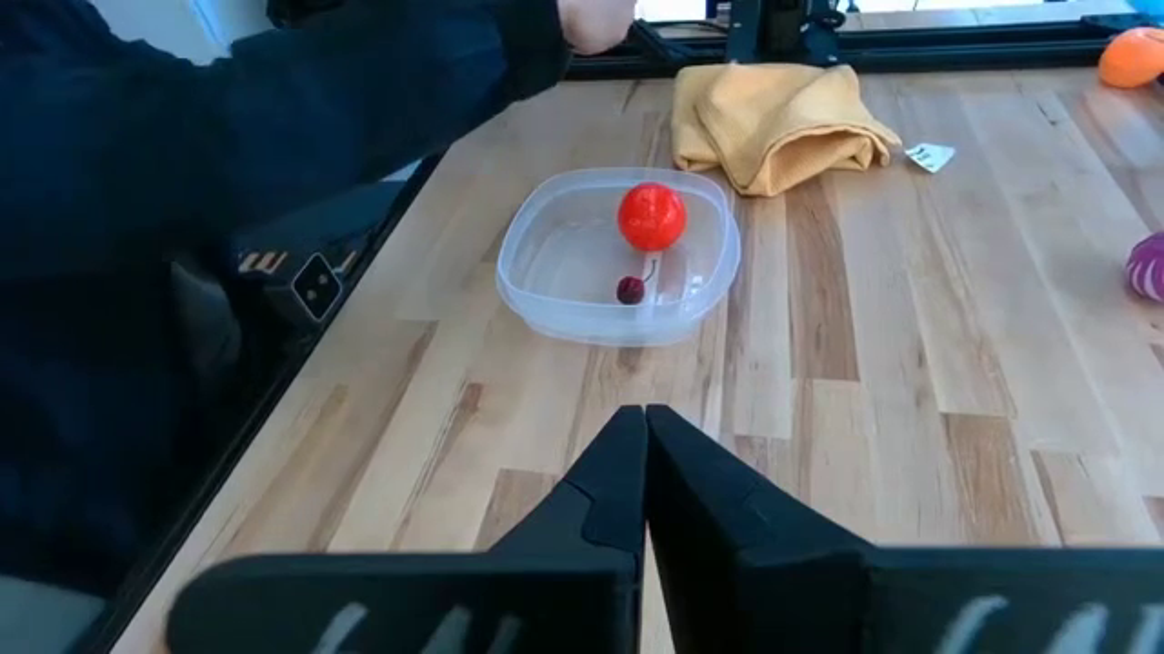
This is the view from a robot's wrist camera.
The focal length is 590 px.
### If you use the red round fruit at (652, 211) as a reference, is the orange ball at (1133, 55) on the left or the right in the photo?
right

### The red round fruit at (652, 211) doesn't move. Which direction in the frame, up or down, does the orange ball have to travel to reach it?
down

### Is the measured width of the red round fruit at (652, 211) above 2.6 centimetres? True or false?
true

